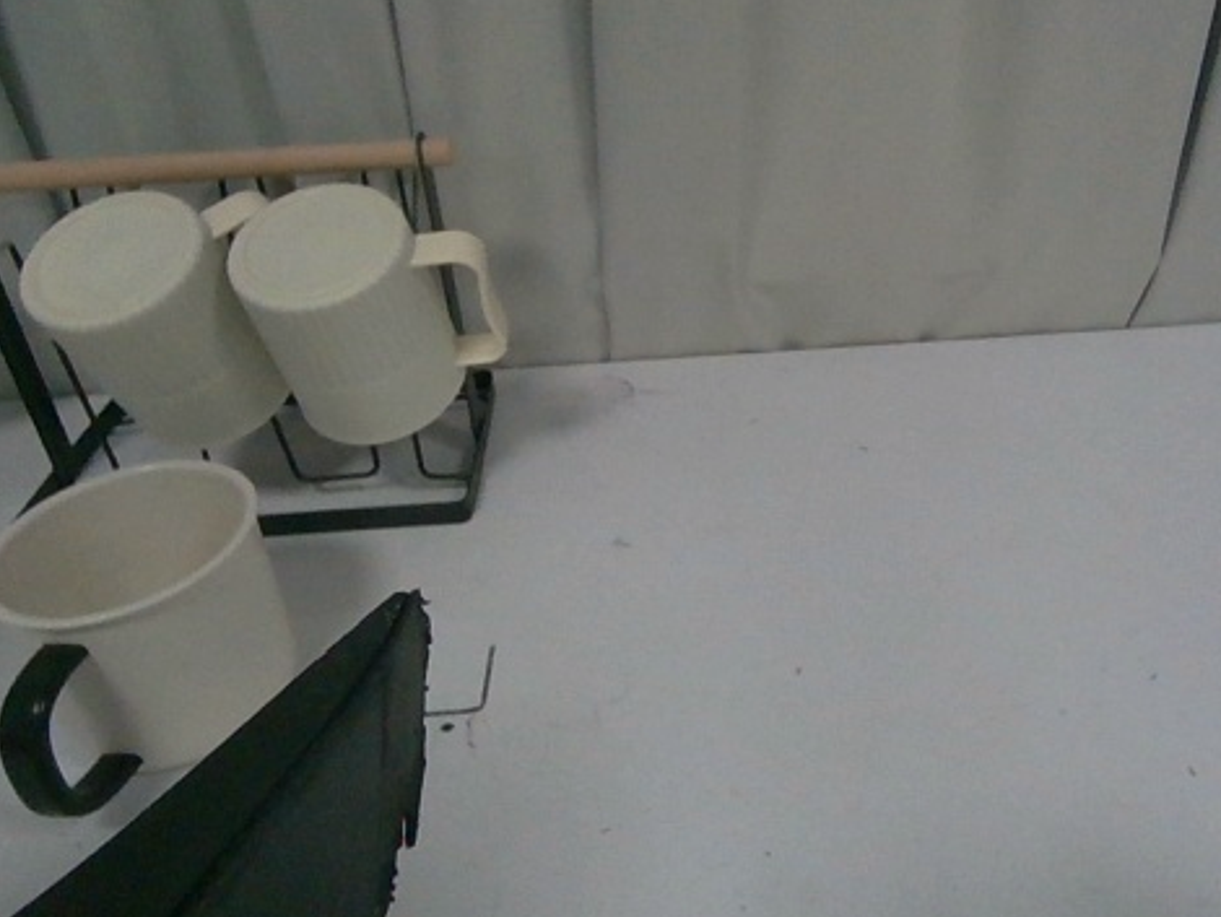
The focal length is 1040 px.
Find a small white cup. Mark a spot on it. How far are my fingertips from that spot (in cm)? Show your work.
Where the fingertips would meet: pixel (804, 598), depth ≈ 10.0 cm
Small white cup: pixel (125, 287), depth ≈ 42.1 cm
Forward = object depth − fingertip depth = 42.1 − 10.0 = 32.1 cm
Right of the fingertips ≈ -25.3 cm
Down from the fingertips ≈ -5.5 cm
Distance = √(forward² + right² + down²) = √(32.1² + (-25.3)² + (-5.5)²) = 41.2 cm
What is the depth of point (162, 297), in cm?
42.0
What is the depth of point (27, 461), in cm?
58.3
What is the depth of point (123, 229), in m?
0.435
